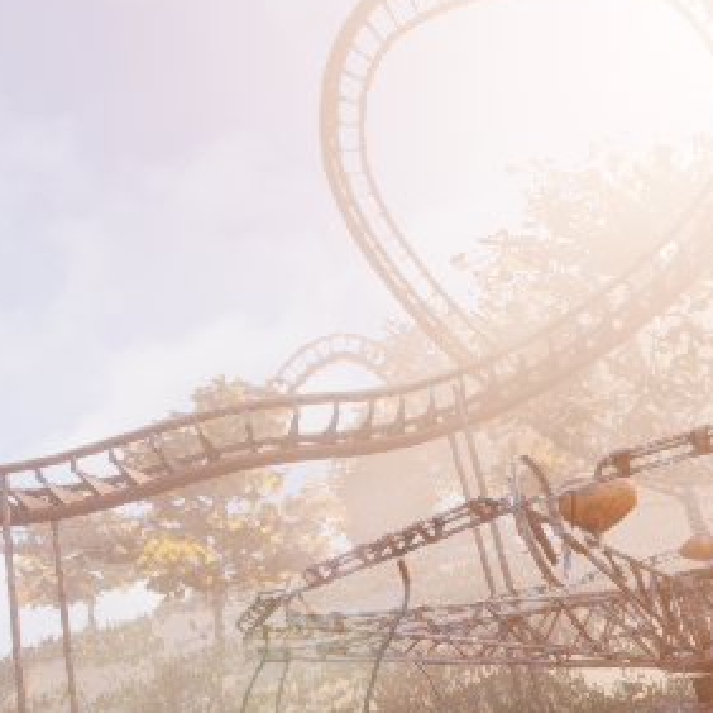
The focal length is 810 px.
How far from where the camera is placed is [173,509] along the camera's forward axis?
39882 millimetres

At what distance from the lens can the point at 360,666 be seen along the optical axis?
133 feet

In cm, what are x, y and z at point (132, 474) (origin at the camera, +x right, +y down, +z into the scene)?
(-490, 273, 1850)

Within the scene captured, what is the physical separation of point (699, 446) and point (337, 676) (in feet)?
131

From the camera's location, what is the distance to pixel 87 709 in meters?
46.5

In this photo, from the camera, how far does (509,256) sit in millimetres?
31852

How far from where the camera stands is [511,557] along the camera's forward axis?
246 ft

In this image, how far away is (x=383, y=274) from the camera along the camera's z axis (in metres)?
28.2

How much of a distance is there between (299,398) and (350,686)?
24.5 metres

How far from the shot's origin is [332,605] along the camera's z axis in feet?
211

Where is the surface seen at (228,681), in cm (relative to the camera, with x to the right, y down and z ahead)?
(-704, 1867, 4555)

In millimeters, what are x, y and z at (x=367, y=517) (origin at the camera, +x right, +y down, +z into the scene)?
(1315, 14155, 69109)

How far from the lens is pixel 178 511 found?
4070cm

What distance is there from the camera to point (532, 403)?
29134 millimetres
